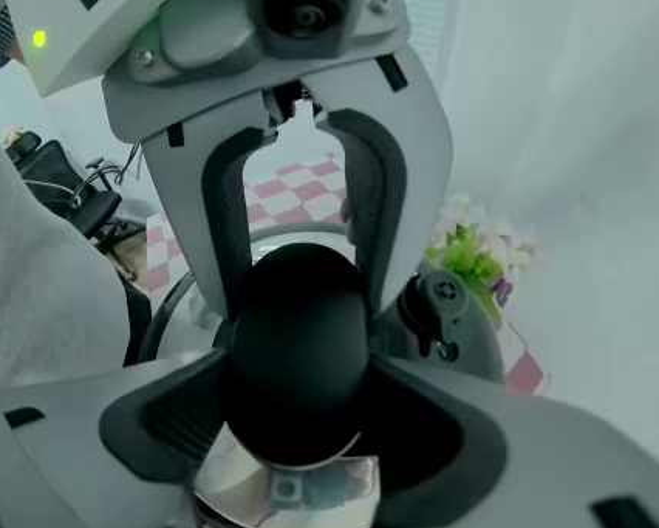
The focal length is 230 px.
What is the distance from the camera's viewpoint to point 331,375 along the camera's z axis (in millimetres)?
82

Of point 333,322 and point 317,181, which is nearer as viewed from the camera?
point 333,322

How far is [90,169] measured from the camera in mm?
990

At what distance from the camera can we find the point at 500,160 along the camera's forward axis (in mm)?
569

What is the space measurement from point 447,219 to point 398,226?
9.67 inches

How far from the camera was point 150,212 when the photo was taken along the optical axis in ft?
4.22

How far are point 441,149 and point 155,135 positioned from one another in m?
0.13

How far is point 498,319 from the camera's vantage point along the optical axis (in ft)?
0.85

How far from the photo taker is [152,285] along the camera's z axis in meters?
0.41

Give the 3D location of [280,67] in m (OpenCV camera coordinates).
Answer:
(-0.017, -0.075, 0.071)

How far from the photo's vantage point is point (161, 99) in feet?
0.22

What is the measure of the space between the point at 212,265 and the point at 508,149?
0.77m

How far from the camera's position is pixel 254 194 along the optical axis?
0.58 meters

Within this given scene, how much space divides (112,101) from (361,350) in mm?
150

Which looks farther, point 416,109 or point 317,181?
point 317,181

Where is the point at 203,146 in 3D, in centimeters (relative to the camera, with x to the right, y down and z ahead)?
(-5.3, -5.0, 8.3)

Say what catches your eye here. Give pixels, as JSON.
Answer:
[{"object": "shiny lid", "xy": [280, 502]}]

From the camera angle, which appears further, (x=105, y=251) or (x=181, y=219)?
(x=105, y=251)
